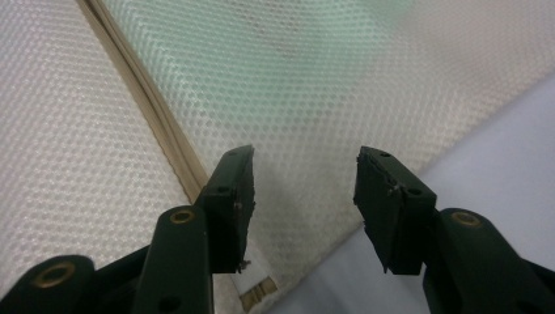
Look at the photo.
the depth at the zipper tape @ column 147, row 98?
Answer: I'd estimate 0.147 m.
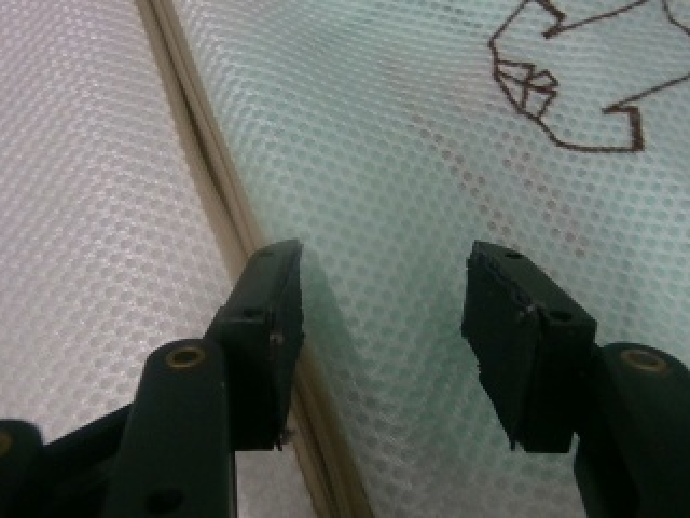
the depth at point column 589, row 361?
Answer: I'd estimate 0.070 m.
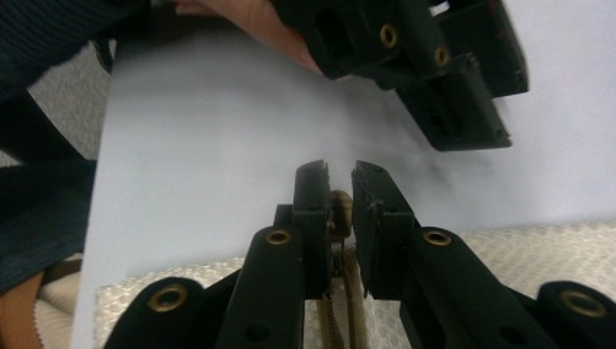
the depth at the zipper track @ column 358, row 309?
Answer: I'd estimate 0.107 m.
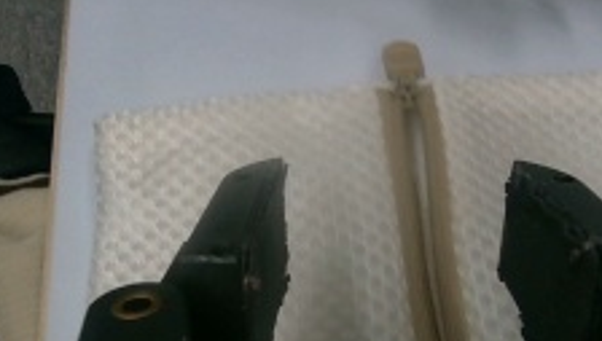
the depth at point column 159, row 12?
Answer: I'd estimate 0.177 m.
